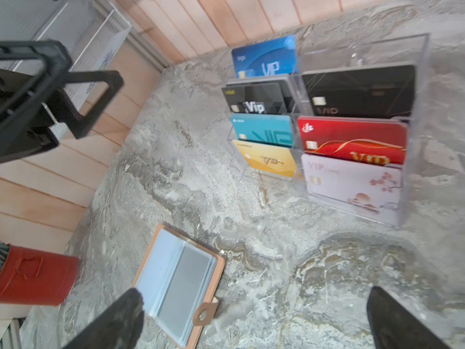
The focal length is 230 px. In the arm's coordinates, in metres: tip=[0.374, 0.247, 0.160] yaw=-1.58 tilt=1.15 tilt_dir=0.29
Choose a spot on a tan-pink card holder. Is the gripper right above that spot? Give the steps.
Tan-pink card holder: pixel (181, 288)
Where the gripper would land: (346, 317)
Offset right in the picture ~ -0.193 m
Offset up in the picture ~ 0.036 m
Picture right, in the arm's axes = (cos(yaw), sin(yaw)) = (cos(-1.58), sin(-1.58)) = (-0.009, -1.000)
Picture up, in the arm's axes = (-sin(yaw), cos(yaw)) = (1.000, -0.009)
Move = offset right * picture right + offset up * picture up = -0.193 * (-0.009, -1.000) + 0.036 * (1.000, -0.009) = (0.038, 0.193) m
Target = tip + move = (0.374, 0.247) + (0.038, 0.193) = (0.412, 0.440) m
Distance to move = sqrt(0.038**2 + 0.193**2) = 0.197 m
Lined up (within 0.02 m)? 0.197 >= 0.02, so no
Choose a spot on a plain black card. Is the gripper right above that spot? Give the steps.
Plain black card: pixel (361, 88)
Where the gripper would land: (346, 317)
Offset right in the picture ~ 0.067 m
Offset up in the picture ~ 0.137 m
Picture right, in the arm's axes = (cos(yaw), sin(yaw)) = (cos(-1.58), sin(-1.58)) = (-0.009, -1.000)
Picture up, in the arm's axes = (-sin(yaw), cos(yaw)) = (1.000, -0.009)
Move = offset right * picture right + offset up * picture up = 0.067 * (-0.009, -1.000) + 0.137 * (1.000, -0.009) = (0.136, -0.068) m
Target = tip + move = (0.374, 0.247) + (0.136, -0.068) = (0.510, 0.179) m
Distance to move = sqrt(0.136**2 + (-0.068)**2) = 0.152 m
Lined up (within 0.02 m)? 0.152 >= 0.02, so no
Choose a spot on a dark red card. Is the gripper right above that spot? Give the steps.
Dark red card: pixel (350, 137)
Where the gripper would land: (346, 317)
Offset right in the picture ~ 0.048 m
Offset up in the picture ~ 0.114 m
Picture right, in the arm's axes = (cos(yaw), sin(yaw)) = (cos(-1.58), sin(-1.58)) = (-0.009, -1.000)
Picture up, in the arm's axes = (-sin(yaw), cos(yaw)) = (1.000, -0.009)
Move = offset right * picture right + offset up * picture up = 0.048 * (-0.009, -1.000) + 0.114 * (1.000, -0.009) = (0.114, -0.049) m
Target = tip + move = (0.374, 0.247) + (0.114, -0.049) = (0.488, 0.198) m
Distance to move = sqrt(0.114**2 + (-0.049)**2) = 0.124 m
Lined up (within 0.02 m)? 0.124 >= 0.02, so no
